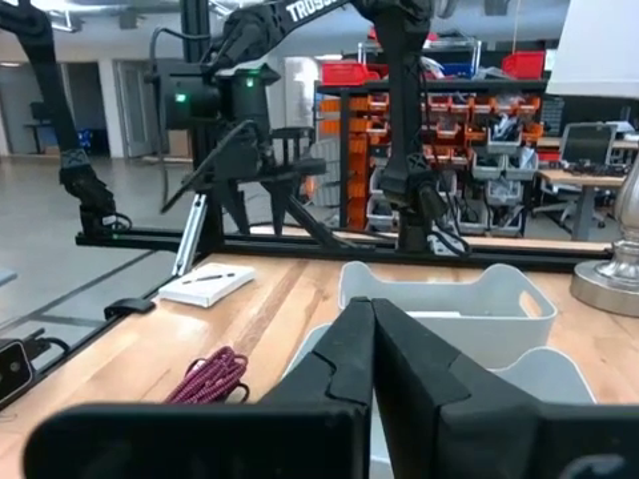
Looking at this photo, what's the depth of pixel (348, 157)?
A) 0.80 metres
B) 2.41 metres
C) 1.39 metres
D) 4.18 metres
B) 2.41 metres

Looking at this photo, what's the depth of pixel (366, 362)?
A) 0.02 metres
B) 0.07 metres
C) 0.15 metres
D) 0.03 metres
B) 0.07 metres

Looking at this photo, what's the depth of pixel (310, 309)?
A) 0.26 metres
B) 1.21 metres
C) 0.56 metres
C) 0.56 metres

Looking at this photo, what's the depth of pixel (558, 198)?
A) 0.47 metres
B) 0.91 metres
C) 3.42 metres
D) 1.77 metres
C) 3.42 metres

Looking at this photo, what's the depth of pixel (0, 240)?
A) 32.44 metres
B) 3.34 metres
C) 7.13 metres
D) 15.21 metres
B) 3.34 metres

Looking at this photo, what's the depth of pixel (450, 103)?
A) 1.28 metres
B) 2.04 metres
B) 2.04 metres

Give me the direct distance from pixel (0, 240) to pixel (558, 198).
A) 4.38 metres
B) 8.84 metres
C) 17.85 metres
A) 4.38 metres

